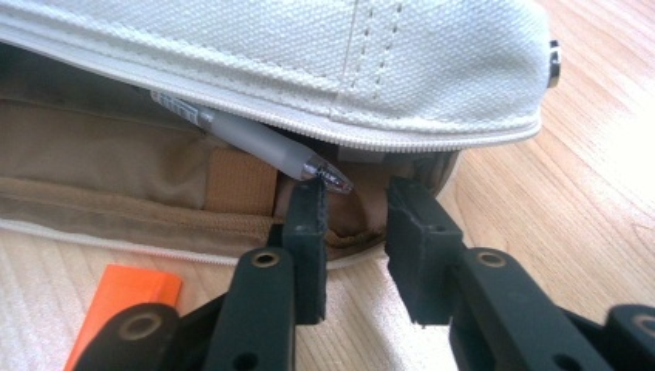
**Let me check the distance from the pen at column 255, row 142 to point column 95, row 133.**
0.070 metres.

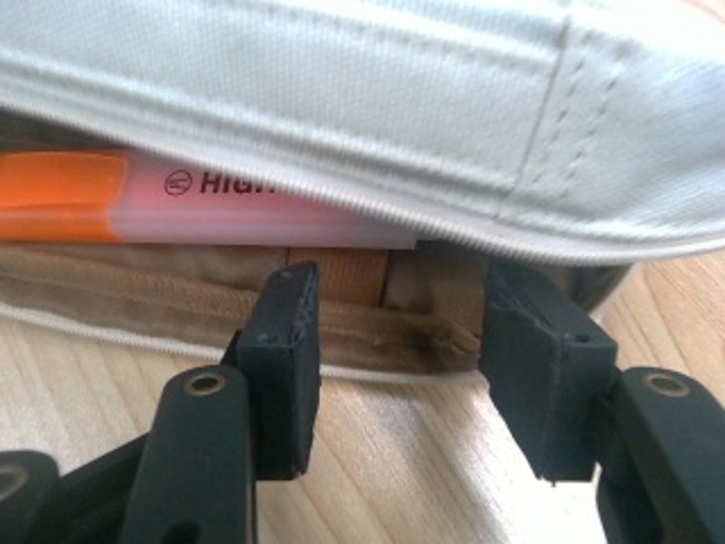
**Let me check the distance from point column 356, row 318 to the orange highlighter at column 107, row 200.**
0.069 metres.

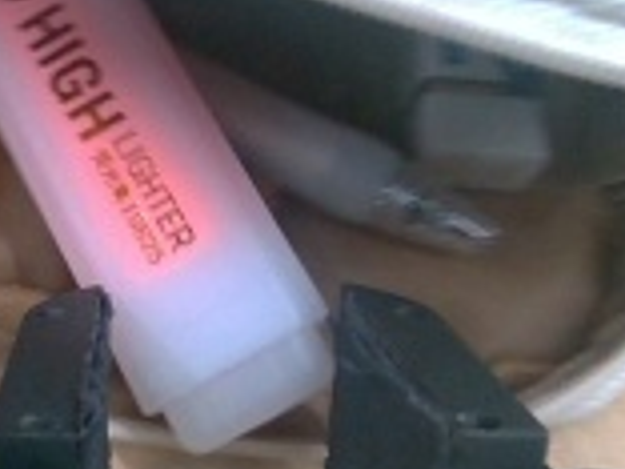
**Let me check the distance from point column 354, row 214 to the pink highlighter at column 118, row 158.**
0.040 metres.

